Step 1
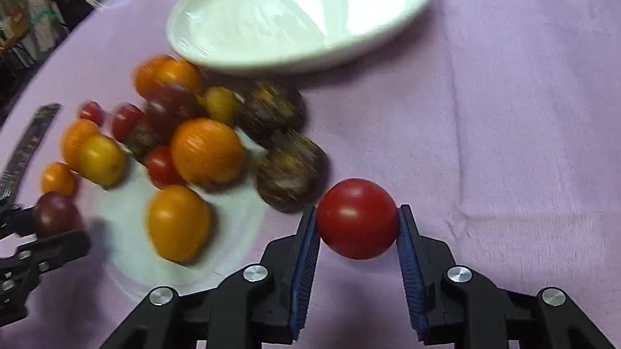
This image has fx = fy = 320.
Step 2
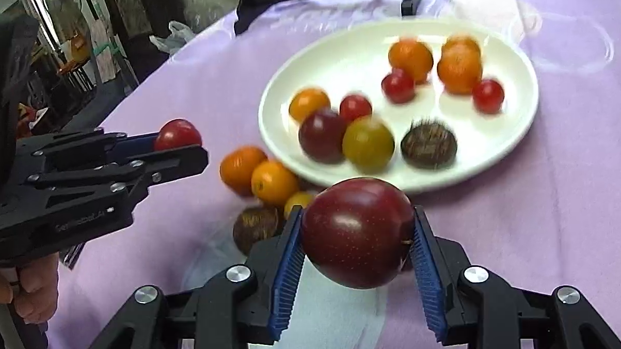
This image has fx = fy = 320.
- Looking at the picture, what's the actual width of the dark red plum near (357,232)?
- 3.7 centimetres.
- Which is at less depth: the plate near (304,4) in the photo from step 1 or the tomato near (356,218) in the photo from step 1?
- The tomato.
